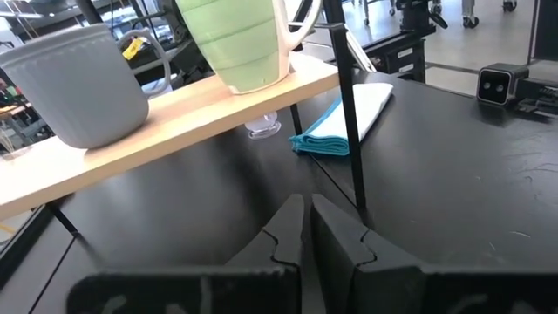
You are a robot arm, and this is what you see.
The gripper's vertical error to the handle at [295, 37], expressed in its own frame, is 0.072 meters up.
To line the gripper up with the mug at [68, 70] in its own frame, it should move 0.175 meters left and 0.047 meters up.
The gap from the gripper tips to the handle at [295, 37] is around 0.191 meters.
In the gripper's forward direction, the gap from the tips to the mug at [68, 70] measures 0.129 meters.
